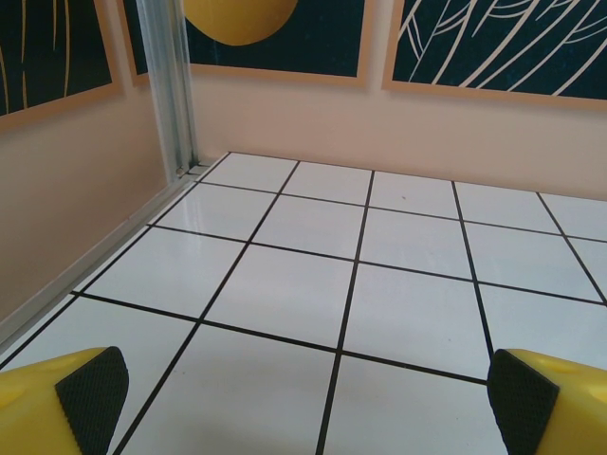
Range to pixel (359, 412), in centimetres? Somewhere near 21.3 cm.
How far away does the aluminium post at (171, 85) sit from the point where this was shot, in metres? It's roughly 0.477 m from the lens.
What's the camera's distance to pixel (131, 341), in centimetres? Around 25.0 cm.
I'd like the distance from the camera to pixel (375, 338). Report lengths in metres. 0.259 m or so.
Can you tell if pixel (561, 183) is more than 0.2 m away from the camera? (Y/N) Y
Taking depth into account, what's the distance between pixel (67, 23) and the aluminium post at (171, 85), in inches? That's roughly 5.7 in.
